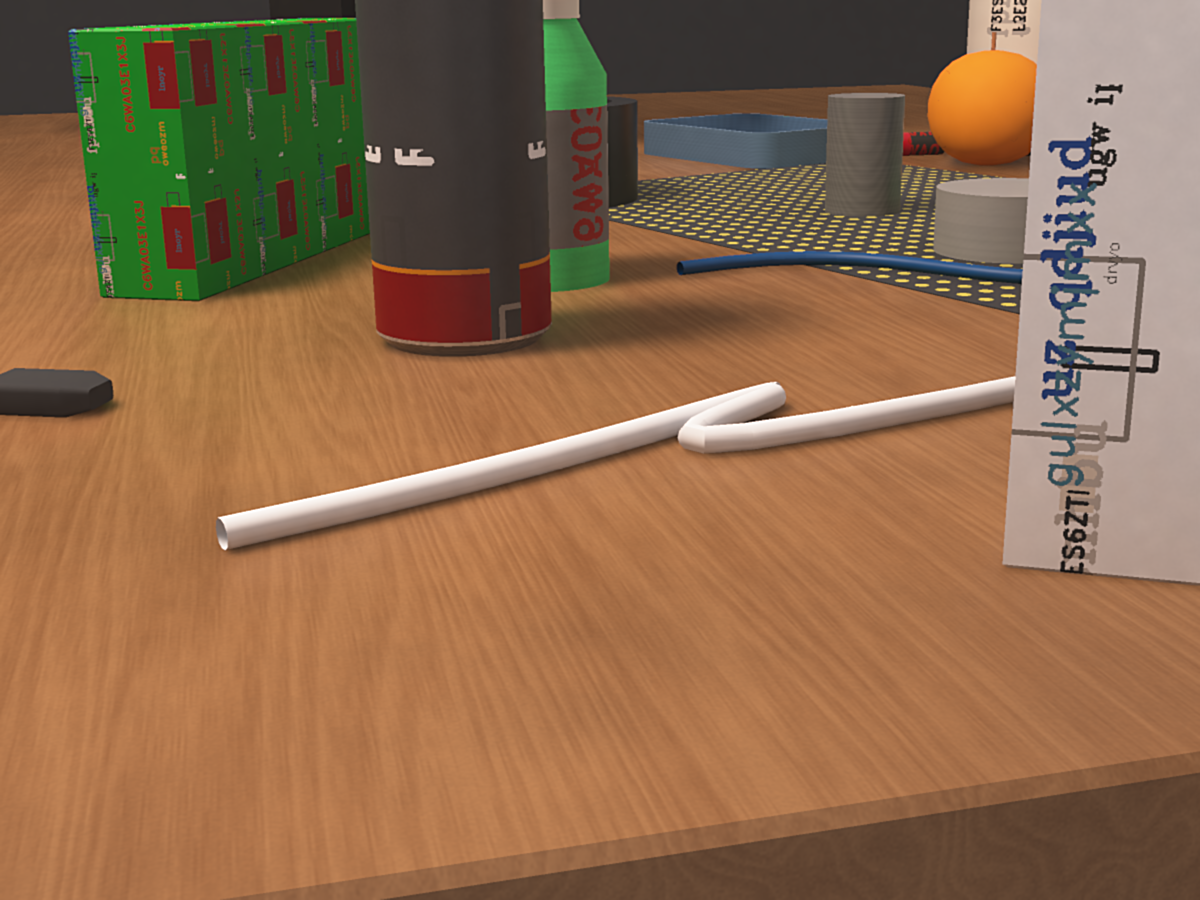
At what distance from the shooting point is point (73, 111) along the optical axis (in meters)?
2.636

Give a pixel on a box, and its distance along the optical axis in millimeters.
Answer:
[218, 150], 515 millimeters

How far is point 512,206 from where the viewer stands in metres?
0.414

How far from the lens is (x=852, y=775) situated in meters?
0.195

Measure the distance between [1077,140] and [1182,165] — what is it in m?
0.017

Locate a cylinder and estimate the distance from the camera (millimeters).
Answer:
[864,154], 660 millimeters

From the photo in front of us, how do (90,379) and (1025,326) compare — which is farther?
(90,379)

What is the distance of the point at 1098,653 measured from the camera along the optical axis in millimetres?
229

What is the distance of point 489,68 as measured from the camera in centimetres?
40.0

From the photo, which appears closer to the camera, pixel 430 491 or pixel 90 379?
pixel 430 491

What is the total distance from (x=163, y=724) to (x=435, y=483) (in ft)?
0.323

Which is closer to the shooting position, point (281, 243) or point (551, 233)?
point (551, 233)

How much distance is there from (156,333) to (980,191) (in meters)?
0.307

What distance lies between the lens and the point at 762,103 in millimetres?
1354

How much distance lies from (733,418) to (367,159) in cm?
14.5

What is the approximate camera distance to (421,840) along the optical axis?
0.596ft

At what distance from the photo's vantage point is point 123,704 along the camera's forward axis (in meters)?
0.218

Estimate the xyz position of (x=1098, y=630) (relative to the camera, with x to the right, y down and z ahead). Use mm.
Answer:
(81, 29, 237)

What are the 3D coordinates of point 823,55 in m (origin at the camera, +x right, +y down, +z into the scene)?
(0.501, -0.885, 3.288)
